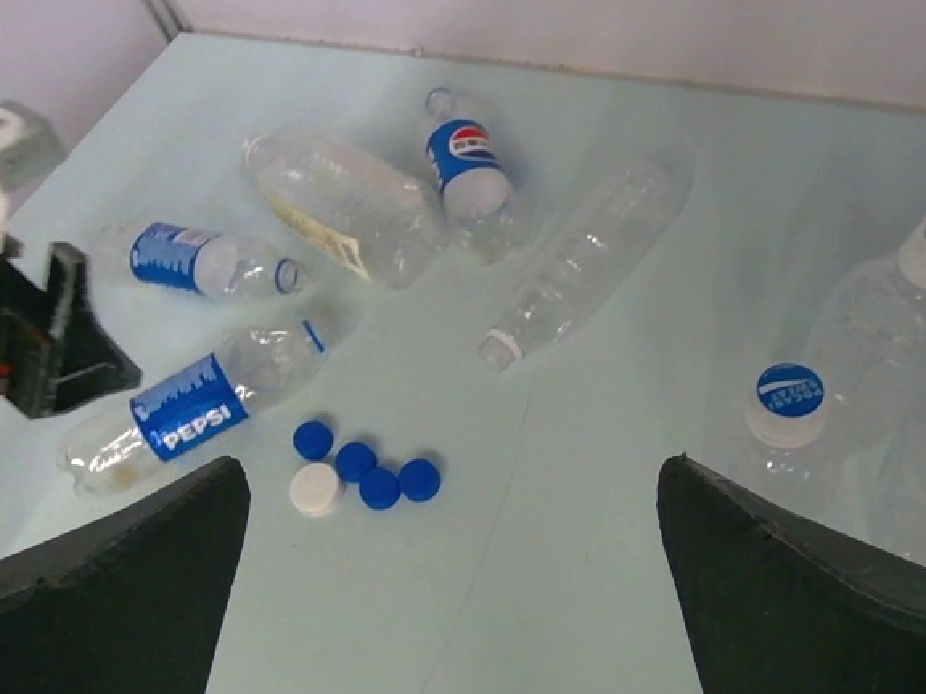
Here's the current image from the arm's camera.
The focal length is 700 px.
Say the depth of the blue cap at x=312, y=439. 54.1cm
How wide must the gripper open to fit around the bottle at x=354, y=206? 9.3cm
